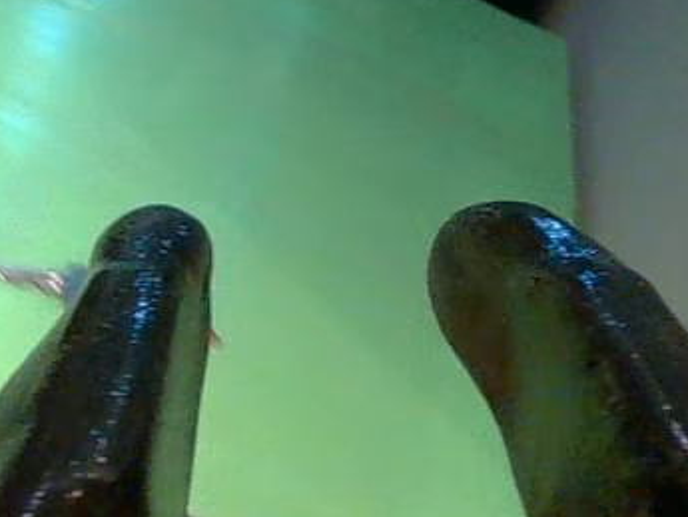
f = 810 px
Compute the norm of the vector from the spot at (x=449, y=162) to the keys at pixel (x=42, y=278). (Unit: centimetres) 26.9 cm.
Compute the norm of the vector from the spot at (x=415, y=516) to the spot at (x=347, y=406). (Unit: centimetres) 4.8 cm.
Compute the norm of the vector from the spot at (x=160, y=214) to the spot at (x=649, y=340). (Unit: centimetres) 5.5 cm.
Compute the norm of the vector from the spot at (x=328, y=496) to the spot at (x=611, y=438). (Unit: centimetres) 23.5 cm.
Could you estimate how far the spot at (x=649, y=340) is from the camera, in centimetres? 7.2 cm.
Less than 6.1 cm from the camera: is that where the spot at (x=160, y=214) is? No.
